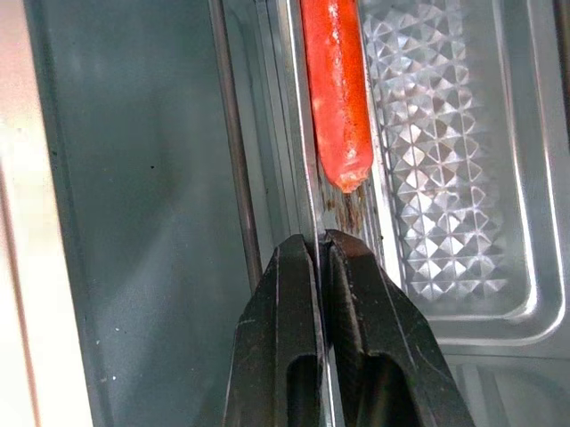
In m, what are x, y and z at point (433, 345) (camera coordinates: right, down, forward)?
(0.027, 0.023, 0.061)

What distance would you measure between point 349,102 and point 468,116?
153 mm

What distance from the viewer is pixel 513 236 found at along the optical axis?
0.203m

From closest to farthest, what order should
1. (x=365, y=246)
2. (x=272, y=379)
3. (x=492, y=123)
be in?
(x=272, y=379) < (x=365, y=246) < (x=492, y=123)

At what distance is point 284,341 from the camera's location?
0.197ft

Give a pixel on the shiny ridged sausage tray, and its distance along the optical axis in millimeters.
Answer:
[427,178], 223 millimeters

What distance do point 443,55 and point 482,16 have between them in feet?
0.088

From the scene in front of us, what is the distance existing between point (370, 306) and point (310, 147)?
0.047 m

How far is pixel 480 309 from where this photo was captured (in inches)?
8.50

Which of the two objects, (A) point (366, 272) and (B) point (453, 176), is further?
(B) point (453, 176)

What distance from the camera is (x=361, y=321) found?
2.44 inches

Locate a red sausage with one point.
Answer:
(336, 88)

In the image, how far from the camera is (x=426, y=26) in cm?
21.9

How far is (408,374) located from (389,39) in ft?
0.777

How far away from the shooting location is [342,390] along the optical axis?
72 millimetres

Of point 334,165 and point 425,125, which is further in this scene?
point 425,125

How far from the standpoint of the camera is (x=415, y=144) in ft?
0.744

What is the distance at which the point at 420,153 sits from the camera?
0.225 m

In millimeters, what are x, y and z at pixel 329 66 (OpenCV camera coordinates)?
(13, -39, 93)
